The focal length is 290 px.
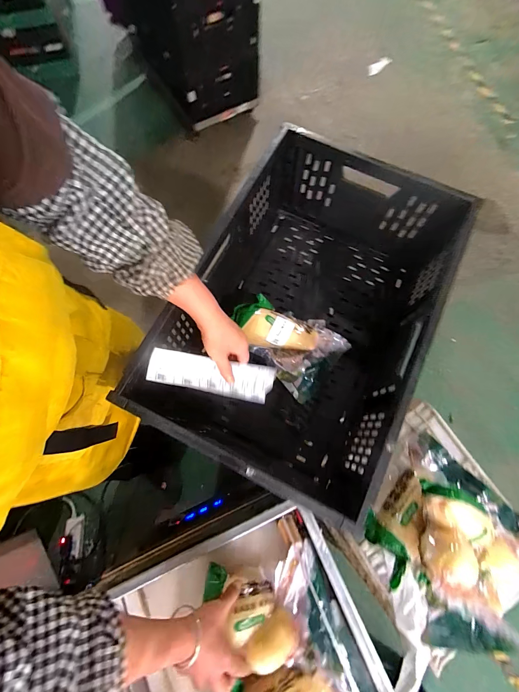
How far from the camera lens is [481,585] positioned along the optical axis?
1.663 ft

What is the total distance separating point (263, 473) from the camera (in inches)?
15.62

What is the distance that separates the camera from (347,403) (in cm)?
62.7

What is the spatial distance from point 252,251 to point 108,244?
1.445ft

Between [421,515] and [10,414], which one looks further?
[421,515]

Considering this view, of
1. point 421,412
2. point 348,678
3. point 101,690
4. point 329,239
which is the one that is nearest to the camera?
point 101,690

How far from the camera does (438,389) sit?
1235mm

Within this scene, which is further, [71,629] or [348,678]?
[348,678]

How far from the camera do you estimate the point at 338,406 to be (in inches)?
24.77

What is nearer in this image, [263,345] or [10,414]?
[10,414]

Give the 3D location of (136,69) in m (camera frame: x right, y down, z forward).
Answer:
(-0.814, -1.829, 1.952)

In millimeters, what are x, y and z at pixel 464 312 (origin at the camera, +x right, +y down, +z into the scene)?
(974, -158, 1401)

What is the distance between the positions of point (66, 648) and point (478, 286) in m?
1.837

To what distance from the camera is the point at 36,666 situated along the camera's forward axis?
25.1 cm

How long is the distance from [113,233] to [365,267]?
0.599 m

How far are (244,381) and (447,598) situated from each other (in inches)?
18.23

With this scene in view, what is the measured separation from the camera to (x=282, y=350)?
25.20 inches

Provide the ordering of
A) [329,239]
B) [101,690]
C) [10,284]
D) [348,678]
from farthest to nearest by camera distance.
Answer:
[329,239], [348,678], [101,690], [10,284]

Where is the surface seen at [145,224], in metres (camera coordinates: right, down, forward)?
(-0.125, -0.134, 0.325)

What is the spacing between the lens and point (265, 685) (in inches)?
18.04

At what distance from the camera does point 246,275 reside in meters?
0.715

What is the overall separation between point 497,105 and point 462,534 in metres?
2.552

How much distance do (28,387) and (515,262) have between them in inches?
79.63
